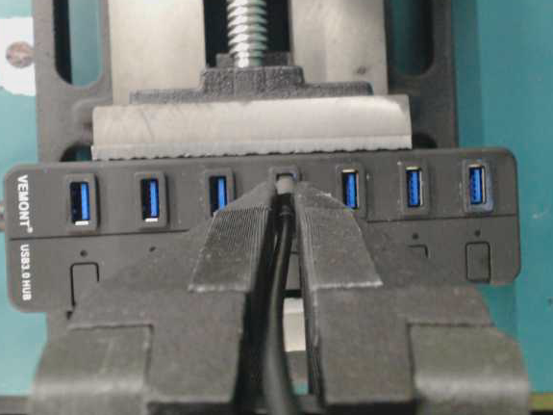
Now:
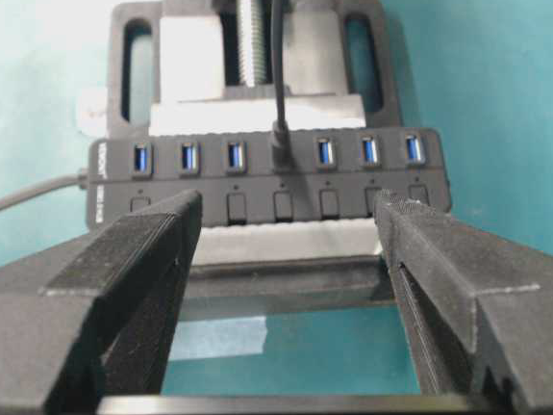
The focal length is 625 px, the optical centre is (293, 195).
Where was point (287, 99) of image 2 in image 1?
[297, 96]
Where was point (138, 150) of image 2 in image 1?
[77, 187]
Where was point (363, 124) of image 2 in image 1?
[408, 143]
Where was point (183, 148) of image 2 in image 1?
[143, 183]
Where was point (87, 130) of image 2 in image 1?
[12, 86]
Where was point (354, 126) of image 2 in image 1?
[395, 147]
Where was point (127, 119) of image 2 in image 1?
[67, 78]
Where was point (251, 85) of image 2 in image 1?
[245, 63]
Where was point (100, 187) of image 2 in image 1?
[24, 246]
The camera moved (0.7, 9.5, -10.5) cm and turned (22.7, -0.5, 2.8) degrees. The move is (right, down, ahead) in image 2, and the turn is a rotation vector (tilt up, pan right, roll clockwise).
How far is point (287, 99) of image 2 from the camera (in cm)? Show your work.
Same point in image 1: (297, 96)
Lens distortion: small
Without the rotation = (297, 96) rotated by (-22.7, 0.5, -2.8) degrees = (304, 347)
Shift in y = 347 - 99 = 248 px
Pixels from centre = 347 - 195 = 152 px
Depth = (focal length × move down - pixels from centre × move ahead) / shift = (625 × 9.5 - 152 × (-10.5)) / 248 = (5937.5 - (-1596)) / 248 = 7533.5 / 248 = 30.4 cm
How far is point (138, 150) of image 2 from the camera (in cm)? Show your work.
Same point in image 1: (77, 187)
Lens distortion: small
Without the rotation = (77, 187) rotated by (-22.7, 0.5, -2.8) degrees = (72, 458)
Shift in y = 458 - 150 = 308 px
Pixels from centre = 458 - 195 = 263 px
Depth = (focal length × move down - pixels from centre × move ahead) / shift = (625 × 9.5 - 263 × (-10.5)) / 308 = (5937.5 - (-2761.5)) / 308 = 8699 / 308 = 28.2 cm
